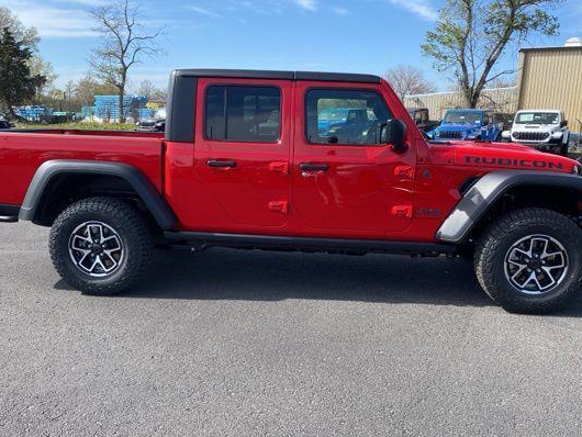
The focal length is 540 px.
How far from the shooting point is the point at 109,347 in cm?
366

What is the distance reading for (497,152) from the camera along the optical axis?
4.47 meters

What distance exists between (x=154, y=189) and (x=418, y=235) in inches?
88.3

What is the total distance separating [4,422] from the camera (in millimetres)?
2772

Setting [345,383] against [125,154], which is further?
[125,154]

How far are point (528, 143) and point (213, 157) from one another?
61.6 feet

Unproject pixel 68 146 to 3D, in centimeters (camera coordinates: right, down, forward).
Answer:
(-188, -61, 460)

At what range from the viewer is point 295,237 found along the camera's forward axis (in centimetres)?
458

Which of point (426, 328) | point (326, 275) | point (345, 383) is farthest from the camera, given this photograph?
point (326, 275)

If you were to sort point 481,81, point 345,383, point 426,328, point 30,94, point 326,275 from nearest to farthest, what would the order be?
point 345,383 → point 426,328 → point 326,275 → point 481,81 → point 30,94

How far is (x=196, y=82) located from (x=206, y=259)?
210 centimetres

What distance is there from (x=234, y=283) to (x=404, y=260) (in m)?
2.01

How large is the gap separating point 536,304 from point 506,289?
10.7 inches

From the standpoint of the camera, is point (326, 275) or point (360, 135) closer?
point (360, 135)

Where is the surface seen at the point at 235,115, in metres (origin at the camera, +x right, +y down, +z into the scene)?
(-0.46, -0.85, 4.53)

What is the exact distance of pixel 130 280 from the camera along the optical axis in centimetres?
461

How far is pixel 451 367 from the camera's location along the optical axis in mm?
3453

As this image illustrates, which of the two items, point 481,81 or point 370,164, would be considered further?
point 481,81

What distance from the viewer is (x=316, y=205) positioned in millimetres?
4477

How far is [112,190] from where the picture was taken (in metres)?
4.80

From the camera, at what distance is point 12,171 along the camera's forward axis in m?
4.70

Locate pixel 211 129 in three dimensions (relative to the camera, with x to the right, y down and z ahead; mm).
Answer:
(-661, -743, 4521)

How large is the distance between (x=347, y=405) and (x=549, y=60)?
34990 mm
